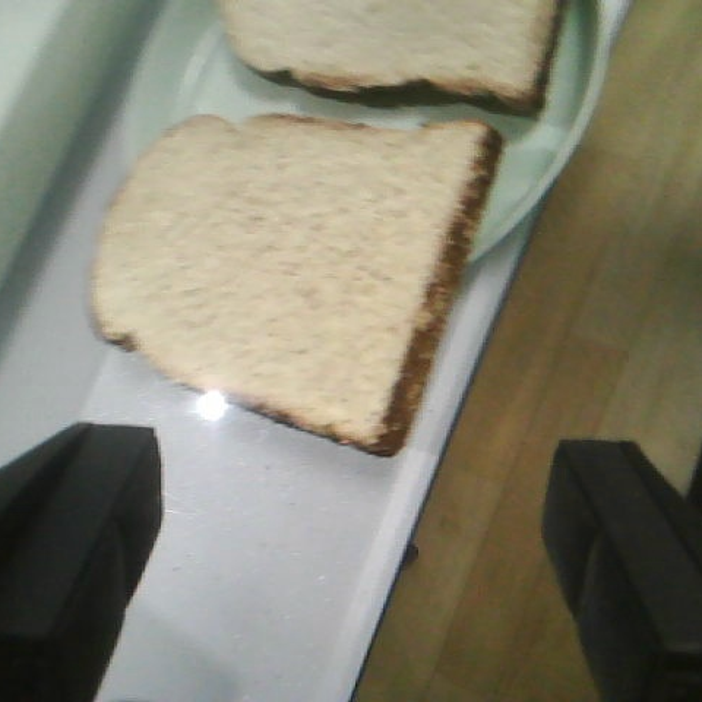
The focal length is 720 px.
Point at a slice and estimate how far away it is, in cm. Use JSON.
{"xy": [282, 256], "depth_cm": 24.6}
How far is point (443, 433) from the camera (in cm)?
24.6
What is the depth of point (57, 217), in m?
0.329
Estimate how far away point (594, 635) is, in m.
0.087
